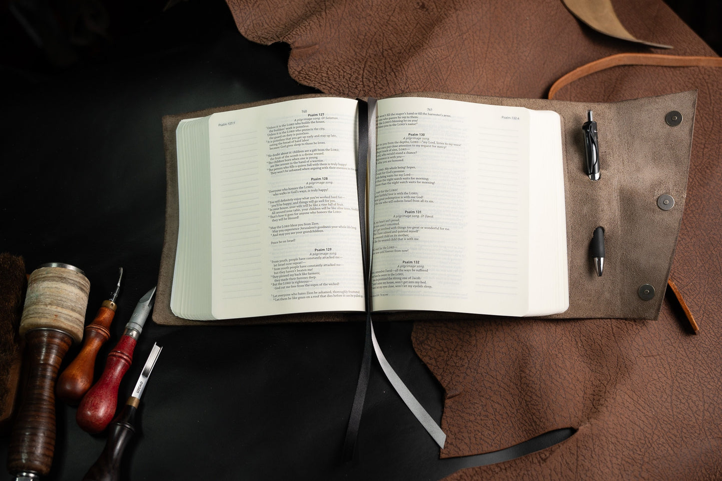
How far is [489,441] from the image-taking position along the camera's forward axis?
60 centimetres

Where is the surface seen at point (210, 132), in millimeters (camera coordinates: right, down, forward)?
(-199, -142, 676)

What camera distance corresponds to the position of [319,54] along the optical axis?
2.51ft

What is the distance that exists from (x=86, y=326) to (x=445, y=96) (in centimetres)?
54

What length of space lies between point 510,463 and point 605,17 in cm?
68

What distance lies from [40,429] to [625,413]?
0.68 m

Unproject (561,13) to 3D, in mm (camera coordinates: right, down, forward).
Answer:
(314, -355, 802)

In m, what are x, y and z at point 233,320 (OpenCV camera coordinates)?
(-0.16, 0.10, 0.65)

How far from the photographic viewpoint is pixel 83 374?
603 mm

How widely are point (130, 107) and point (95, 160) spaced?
10 cm

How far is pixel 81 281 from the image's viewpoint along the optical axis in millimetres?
642

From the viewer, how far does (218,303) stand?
634 mm

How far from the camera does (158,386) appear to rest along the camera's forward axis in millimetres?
640

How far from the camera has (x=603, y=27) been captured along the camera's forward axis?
792 millimetres

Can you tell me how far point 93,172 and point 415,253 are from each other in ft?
1.63

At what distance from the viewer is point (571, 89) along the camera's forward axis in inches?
30.4

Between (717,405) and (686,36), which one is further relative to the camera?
(686,36)

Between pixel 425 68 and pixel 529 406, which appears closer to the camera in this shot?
pixel 529 406

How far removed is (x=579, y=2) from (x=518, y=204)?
0.40 meters

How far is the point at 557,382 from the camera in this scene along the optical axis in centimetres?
63

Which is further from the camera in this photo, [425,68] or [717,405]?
[425,68]
